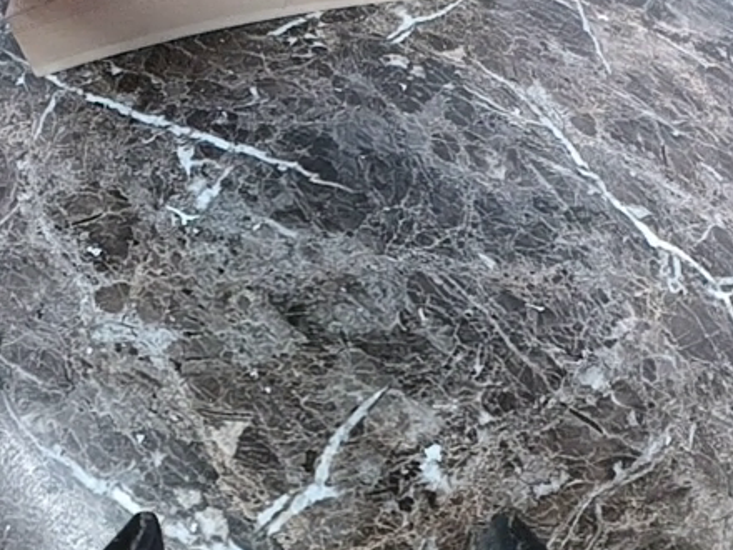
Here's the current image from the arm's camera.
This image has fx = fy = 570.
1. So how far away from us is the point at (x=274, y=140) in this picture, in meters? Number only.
0.281
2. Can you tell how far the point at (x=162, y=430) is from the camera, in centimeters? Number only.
20.9
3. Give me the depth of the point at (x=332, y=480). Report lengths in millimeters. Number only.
203
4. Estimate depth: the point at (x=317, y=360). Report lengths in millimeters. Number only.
226
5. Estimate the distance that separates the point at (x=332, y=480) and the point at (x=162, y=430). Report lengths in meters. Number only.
0.070
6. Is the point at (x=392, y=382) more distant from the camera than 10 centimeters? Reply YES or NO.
YES.
